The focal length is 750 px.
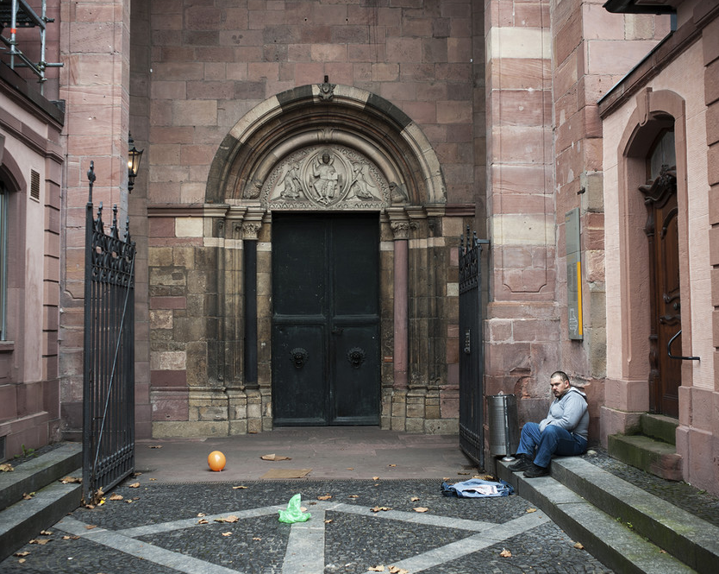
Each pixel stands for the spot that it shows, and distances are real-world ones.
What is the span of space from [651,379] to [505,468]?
161 centimetres

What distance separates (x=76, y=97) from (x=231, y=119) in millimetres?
2879

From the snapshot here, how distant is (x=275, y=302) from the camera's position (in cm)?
1142

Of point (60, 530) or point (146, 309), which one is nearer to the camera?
point (60, 530)

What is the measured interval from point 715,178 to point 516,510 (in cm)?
303

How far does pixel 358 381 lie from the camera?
449 inches

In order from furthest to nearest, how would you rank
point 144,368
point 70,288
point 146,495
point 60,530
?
point 144,368, point 70,288, point 146,495, point 60,530

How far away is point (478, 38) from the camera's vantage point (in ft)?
36.3

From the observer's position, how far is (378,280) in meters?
11.5

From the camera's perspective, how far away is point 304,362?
11.4 m

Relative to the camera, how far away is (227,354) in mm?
10891

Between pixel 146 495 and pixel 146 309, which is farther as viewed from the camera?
pixel 146 309

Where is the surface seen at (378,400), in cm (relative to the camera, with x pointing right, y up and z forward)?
(28, -172, 1137)

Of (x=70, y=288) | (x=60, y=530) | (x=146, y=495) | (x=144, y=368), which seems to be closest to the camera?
(x=60, y=530)

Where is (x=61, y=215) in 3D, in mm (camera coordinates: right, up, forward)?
(-3267, 785, 8265)

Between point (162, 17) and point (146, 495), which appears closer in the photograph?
point (146, 495)

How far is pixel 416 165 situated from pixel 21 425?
21.1 feet

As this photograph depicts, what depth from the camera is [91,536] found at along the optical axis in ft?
18.2

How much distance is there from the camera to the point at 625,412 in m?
6.84

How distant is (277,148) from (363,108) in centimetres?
143

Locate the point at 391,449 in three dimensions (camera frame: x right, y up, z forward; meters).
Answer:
(0.41, -2.04, 9.48)

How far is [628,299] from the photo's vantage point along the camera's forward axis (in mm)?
6959

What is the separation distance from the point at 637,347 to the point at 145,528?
451 centimetres
